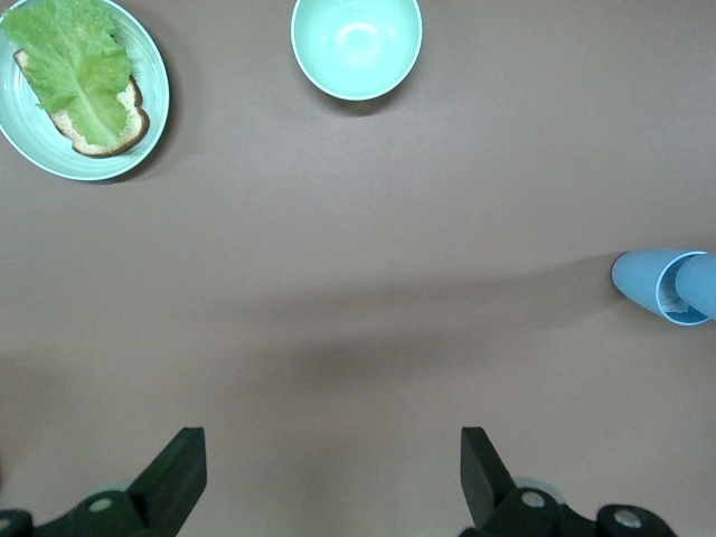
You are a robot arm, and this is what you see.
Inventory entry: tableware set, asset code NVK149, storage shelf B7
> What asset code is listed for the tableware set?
The asset code listed is NVK149.
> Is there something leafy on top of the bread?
Yes, a green lettuce leaf is lying on the bread.
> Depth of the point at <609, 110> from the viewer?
0.503 metres.
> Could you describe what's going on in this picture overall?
A plain greyish surface is seen from above, with a plate holding a slice of bread topped with lettuce at the upper left and an empty mint-green bowl at the top. Two blue cups, one tucked into the other, lie on their side at the right edge. Two black gripper fingers reach in from the bottom.
